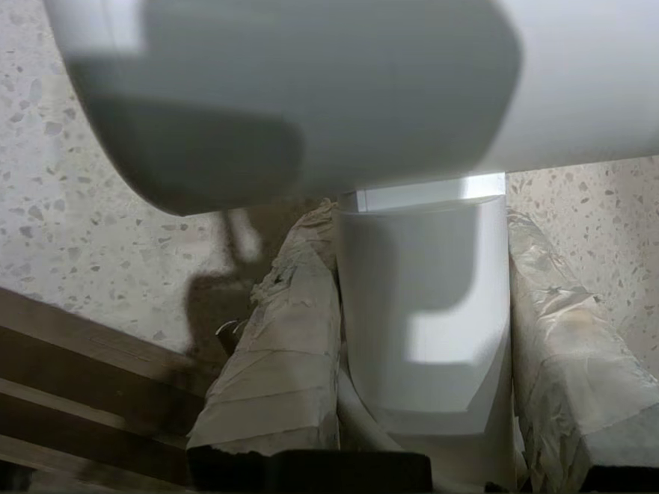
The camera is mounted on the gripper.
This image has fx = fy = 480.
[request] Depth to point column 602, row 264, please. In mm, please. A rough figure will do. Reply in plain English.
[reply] 210 mm or so.
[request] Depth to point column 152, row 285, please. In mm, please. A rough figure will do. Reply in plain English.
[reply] Roughly 177 mm.
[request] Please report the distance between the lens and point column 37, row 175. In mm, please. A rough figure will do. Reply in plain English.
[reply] Close to 165 mm.
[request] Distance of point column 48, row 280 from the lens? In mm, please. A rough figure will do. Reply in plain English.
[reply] Looks like 171 mm.
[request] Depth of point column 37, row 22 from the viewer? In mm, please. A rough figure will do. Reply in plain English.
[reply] Approximately 157 mm.
